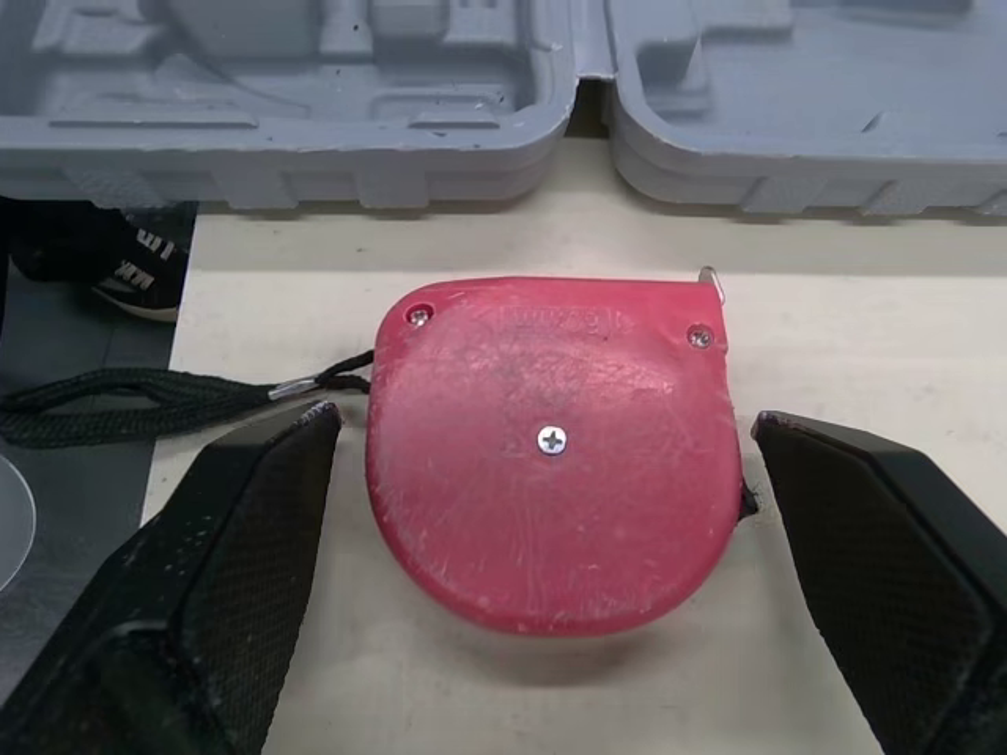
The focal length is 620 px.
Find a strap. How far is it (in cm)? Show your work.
Location: (140, 408)
Endpoints: (184, 373), (189, 433)
Size in the image = √((189 - 184)² + (433 - 373)²) = 60 px
True size ≈ 1.1 cm
Depth = focal length · true size / size in the image = 620 · 1.1 / 60 = 11.4 cm
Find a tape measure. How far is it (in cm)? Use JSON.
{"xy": [553, 450], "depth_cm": 8.5}
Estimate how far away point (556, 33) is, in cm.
11.1
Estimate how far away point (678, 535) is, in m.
0.082
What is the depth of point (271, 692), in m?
0.074
